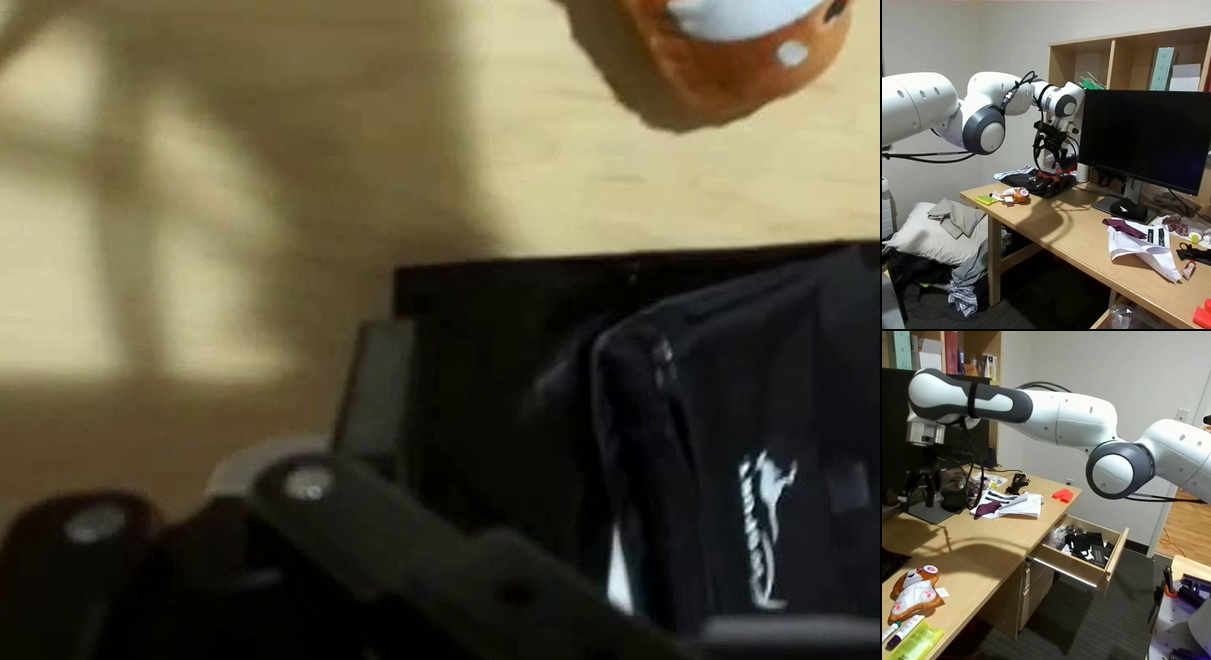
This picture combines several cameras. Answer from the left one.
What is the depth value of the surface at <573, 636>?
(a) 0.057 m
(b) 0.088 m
b
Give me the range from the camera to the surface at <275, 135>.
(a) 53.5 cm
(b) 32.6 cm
b
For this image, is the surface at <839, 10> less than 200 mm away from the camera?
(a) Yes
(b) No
b
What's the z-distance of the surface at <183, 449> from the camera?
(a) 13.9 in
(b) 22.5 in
a
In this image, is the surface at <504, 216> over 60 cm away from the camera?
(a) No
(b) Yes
a
